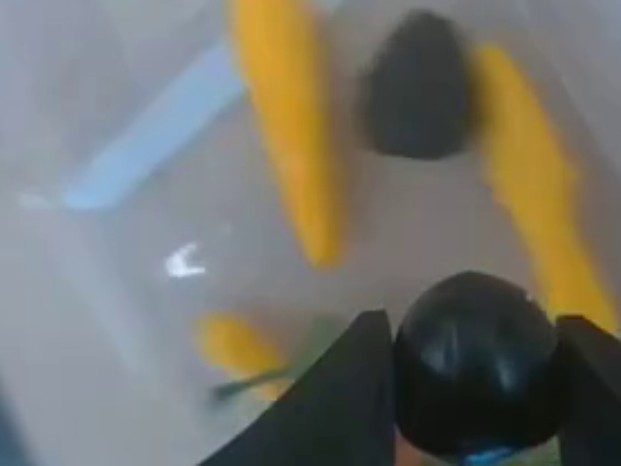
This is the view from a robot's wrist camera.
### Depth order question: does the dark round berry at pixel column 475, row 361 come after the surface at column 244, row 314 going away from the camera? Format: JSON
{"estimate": false}

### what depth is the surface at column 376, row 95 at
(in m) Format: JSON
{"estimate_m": 0.148}

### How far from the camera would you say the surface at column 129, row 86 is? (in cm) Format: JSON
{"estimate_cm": 18.3}

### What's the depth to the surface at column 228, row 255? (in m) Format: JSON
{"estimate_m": 0.183}

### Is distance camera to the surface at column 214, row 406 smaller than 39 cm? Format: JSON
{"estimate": true}

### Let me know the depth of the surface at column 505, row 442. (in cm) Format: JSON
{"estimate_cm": 8.7}

